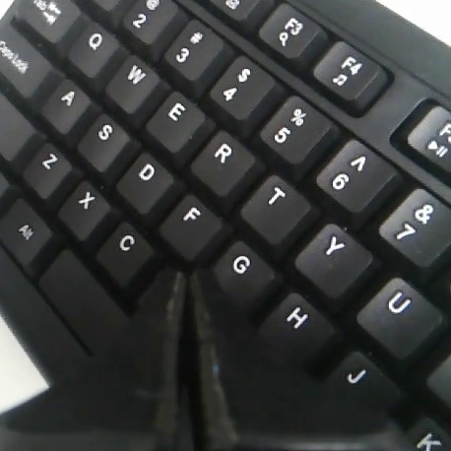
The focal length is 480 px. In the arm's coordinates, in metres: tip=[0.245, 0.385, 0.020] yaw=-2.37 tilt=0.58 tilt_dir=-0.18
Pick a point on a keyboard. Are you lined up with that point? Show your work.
Keyboard: at (276, 138)
Spot straight below the gripper: (200, 324)
Offset right in the picture ≈ 0.021 m
Offset up in the picture ≈ 0.050 m
Picture right, in the arm's axes = (cos(yaw), sin(yaw)) = (cos(-2.37), sin(-2.37)) = (-0.717, -0.697)
Picture up, in the arm's axes = (-sin(yaw), cos(yaw)) = (0.697, -0.717)
Move = offset right · picture right + offset up · picture up = 0.021 · (-0.717, -0.697) + 0.050 · (0.697, -0.717) = (0.020, -0.050) m
Target = tip + move = (0.245, 0.385) + (0.020, -0.050) = (0.265, 0.335) m
Length of the move = √(0.020² + (-0.050)²) = 0.054 m
Lined up (within 0.02 m)? 0.054 ≥ 0.02, so no
